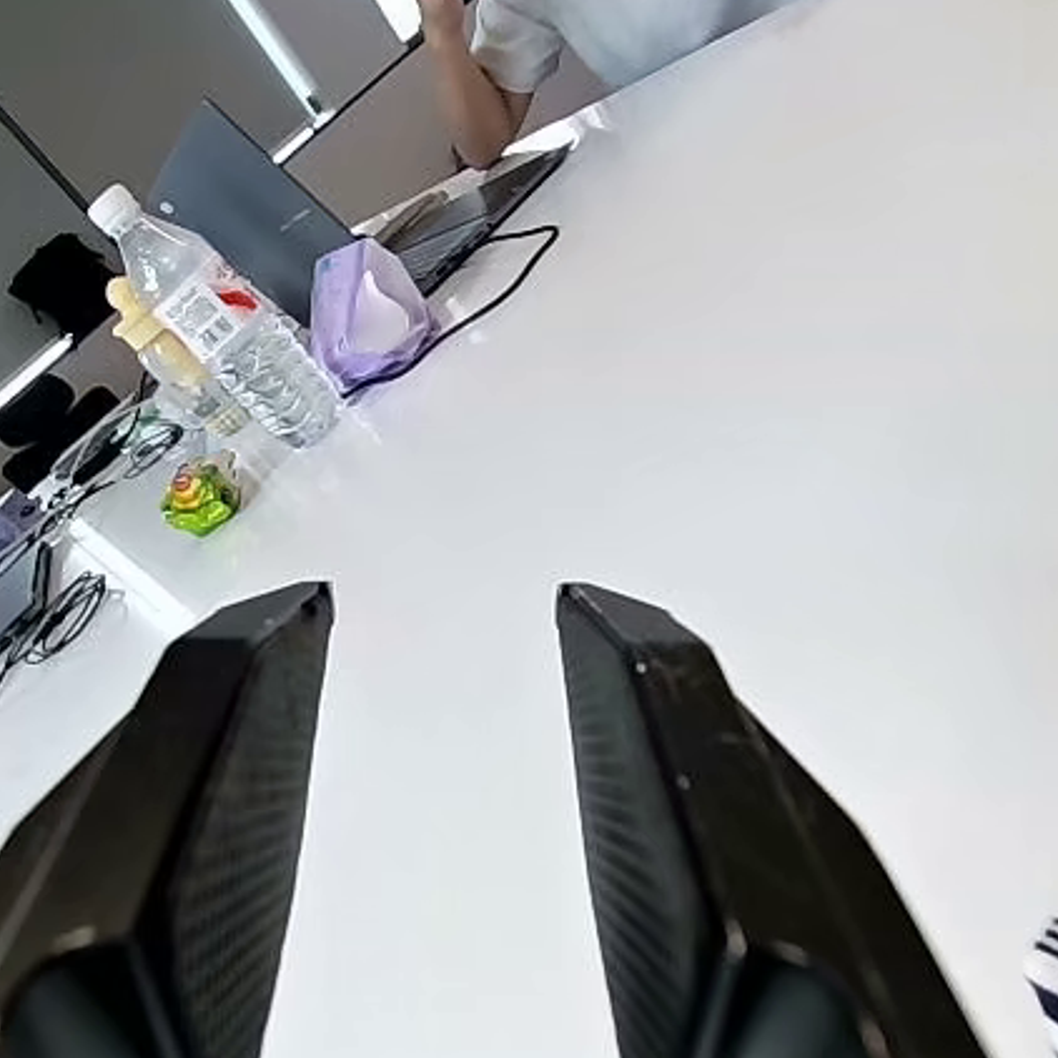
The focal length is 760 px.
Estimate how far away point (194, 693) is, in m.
0.069
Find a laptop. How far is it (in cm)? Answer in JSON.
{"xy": [274, 209], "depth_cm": 72.1}
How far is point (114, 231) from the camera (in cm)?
53.5
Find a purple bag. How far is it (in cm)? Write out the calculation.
Position in the image: (369, 309)
Opposite edges: (331, 253), (389, 370)
Apparent size = sqrt((389 - 331)**2 + (370 - 253)**2) = 131 px
Real size ~ 11.2 cm
Distance = focal length * real size / apparent size = 760 * 11.2 / 131 = 65.0 cm
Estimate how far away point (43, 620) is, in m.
0.722
